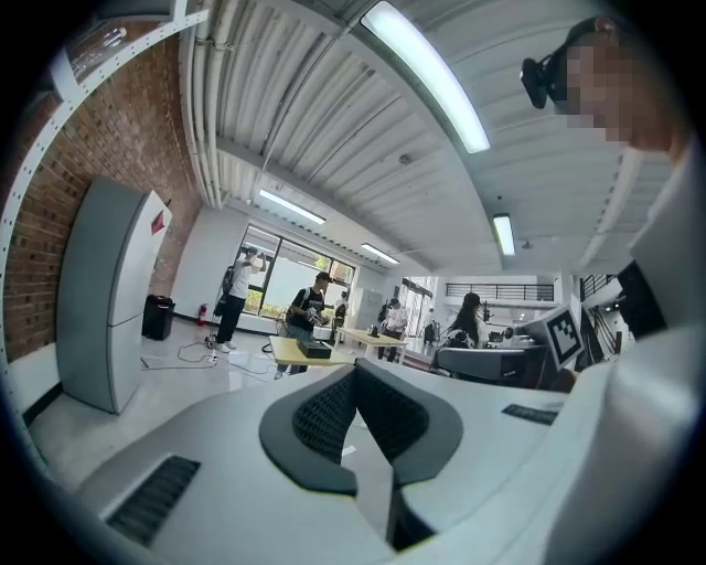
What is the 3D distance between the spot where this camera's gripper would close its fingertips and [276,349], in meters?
1.303

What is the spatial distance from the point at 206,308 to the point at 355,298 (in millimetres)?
3819

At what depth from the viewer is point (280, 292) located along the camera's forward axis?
4093 mm

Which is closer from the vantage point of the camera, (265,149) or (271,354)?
(265,149)

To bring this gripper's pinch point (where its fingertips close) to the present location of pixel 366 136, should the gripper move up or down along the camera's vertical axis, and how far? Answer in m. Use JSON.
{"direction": "up", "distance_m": 1.545}

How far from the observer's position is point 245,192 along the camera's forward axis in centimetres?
283.1

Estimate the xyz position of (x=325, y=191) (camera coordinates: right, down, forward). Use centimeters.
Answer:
(-45.9, -142.9, 247.2)

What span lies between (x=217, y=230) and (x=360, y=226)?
309.0 cm

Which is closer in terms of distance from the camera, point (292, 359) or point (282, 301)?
point (292, 359)

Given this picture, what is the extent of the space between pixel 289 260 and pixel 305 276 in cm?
59.9

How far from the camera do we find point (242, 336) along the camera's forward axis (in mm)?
3000

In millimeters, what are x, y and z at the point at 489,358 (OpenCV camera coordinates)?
(148, 86, 144)

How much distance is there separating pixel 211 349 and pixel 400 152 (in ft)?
11.790

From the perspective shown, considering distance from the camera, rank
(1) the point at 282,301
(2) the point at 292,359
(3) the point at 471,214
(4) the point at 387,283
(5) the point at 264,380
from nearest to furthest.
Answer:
(2) the point at 292,359, (5) the point at 264,380, (3) the point at 471,214, (1) the point at 282,301, (4) the point at 387,283

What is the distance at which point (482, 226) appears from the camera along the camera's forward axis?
2241 mm

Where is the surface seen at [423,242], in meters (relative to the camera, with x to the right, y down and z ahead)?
(1.477, -0.825, 3.407)

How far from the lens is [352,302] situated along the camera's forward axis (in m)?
4.997

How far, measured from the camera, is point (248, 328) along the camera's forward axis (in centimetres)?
339.4

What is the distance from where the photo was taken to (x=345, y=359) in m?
1.293

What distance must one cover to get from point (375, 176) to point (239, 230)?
10.512ft

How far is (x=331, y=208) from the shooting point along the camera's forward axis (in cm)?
256.1

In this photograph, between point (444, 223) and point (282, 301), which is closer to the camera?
point (444, 223)

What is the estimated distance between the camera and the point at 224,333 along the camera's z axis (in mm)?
2128

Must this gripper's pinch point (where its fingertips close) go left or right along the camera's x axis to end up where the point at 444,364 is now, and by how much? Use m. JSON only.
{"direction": "right", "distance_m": 0.097}

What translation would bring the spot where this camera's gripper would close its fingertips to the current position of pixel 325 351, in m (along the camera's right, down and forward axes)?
(-0.228, 0.495, 1.105)

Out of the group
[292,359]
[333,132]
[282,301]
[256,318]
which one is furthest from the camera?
[282,301]

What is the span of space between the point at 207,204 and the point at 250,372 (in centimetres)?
347.9
